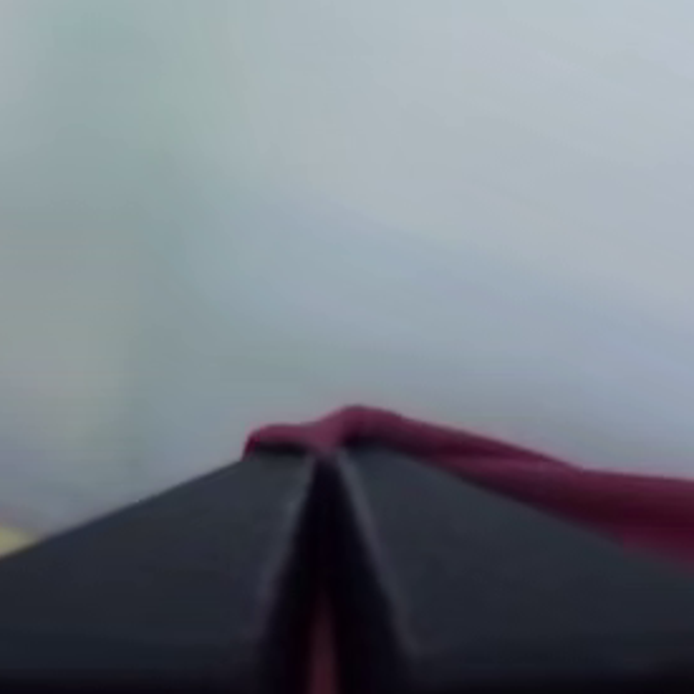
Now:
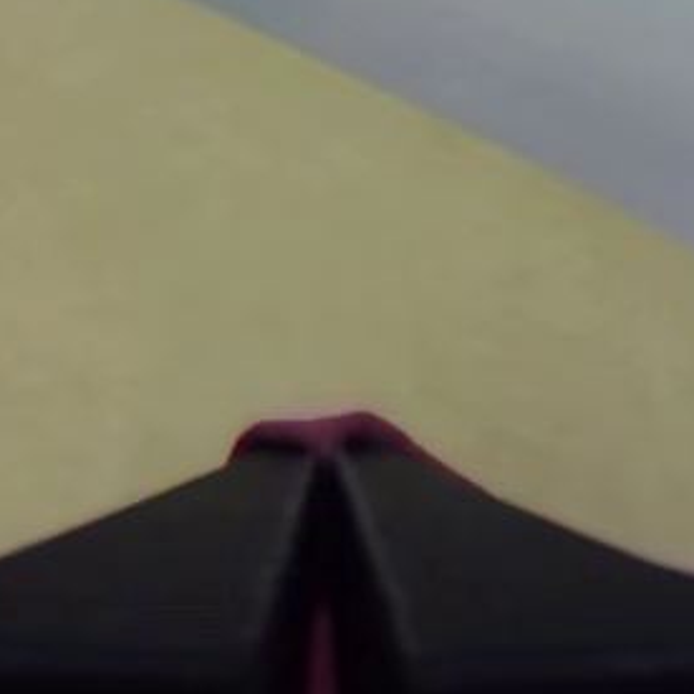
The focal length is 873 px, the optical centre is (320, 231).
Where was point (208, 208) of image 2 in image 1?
out of view
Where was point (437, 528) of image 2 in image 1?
on the gripper
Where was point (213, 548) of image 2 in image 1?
on the gripper
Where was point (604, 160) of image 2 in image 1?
hidden
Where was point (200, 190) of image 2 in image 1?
out of view
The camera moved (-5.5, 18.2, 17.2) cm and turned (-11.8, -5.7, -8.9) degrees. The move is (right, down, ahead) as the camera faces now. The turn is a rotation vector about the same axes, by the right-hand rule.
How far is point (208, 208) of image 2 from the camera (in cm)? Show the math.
Match in image 1: out of view, so can't triangulate
Estimated depth ~ 30.2 cm
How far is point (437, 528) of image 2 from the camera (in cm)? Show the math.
Match in image 1: it moves with the camera, so can't triangulate
Estimated depth ~ 6.8 cm
